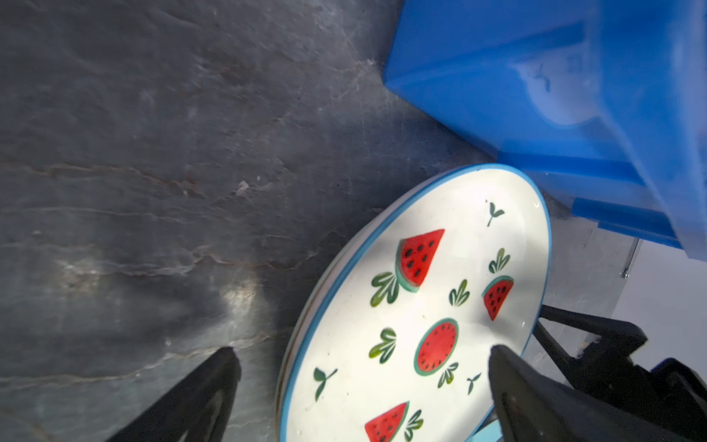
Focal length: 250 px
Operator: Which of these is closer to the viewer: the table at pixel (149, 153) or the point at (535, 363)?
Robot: Should be the table at pixel (149, 153).
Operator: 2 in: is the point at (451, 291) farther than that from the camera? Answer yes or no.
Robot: Yes.
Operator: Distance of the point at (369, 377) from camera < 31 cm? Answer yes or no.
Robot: Yes.
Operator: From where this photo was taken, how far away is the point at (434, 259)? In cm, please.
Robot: It's about 14.0 cm away.
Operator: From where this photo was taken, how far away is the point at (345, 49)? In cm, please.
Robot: It's roughly 11.1 cm from the lens.
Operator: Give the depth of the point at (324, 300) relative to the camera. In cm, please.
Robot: The point at (324, 300) sits about 9.3 cm away.
